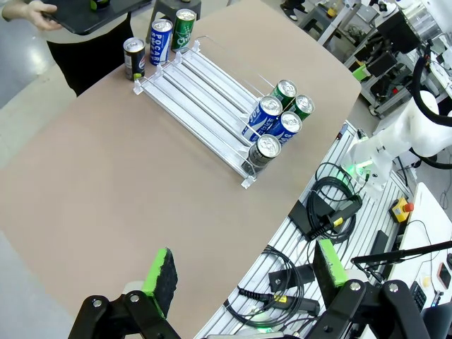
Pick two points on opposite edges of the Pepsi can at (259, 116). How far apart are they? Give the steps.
True span ~ 4.7 cm
Edges: (253, 112), (270, 125)
Span in pixels = sqrt((270 - 253)**2 + (125 - 112)**2) = 21 px
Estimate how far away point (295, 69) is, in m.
0.801
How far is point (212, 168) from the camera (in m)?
0.603
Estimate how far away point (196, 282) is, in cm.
51.1
